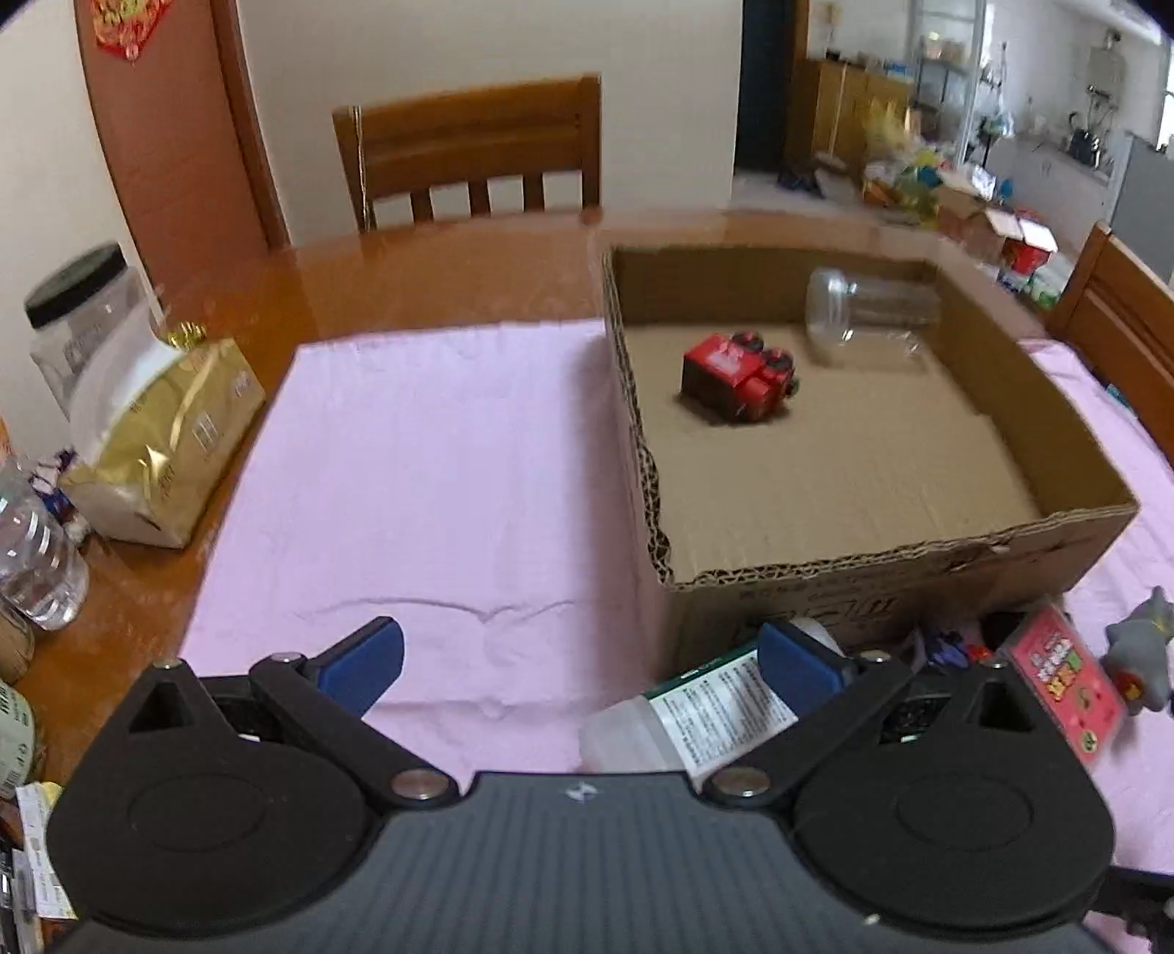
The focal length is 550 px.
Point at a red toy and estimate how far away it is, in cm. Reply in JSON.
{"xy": [739, 379], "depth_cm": 27.1}
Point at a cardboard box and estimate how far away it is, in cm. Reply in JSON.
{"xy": [952, 488], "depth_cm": 25.2}
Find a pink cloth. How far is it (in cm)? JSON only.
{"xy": [438, 481], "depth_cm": 28.4}
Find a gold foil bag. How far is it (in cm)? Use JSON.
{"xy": [169, 448], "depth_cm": 24.4}
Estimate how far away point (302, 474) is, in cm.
29.1
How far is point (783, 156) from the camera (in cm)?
322.1
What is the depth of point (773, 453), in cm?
27.2
